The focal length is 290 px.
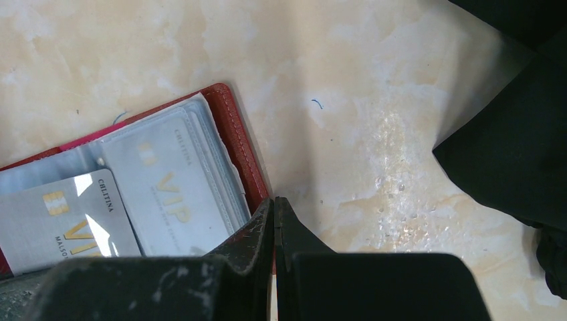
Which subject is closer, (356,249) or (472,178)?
(472,178)

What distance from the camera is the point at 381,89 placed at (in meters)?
0.14

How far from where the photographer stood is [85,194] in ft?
0.49

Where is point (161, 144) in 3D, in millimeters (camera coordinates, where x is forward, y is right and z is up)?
(145, -62, 9)

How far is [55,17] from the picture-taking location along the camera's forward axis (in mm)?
148

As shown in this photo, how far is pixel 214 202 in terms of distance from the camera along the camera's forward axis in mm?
149

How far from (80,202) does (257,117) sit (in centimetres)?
10.3

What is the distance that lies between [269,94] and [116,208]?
0.10 metres

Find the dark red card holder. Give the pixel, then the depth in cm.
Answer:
(236,130), 14.7 cm

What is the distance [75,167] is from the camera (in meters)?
0.15

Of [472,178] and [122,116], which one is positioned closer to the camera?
[472,178]

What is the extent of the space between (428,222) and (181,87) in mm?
144

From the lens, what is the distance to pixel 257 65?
142mm

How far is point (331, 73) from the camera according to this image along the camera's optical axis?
0.454 feet

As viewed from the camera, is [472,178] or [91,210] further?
[91,210]

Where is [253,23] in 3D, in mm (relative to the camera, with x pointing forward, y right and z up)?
(138, -15, 67)

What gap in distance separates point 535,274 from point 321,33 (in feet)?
0.53

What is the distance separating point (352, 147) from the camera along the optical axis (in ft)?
0.47
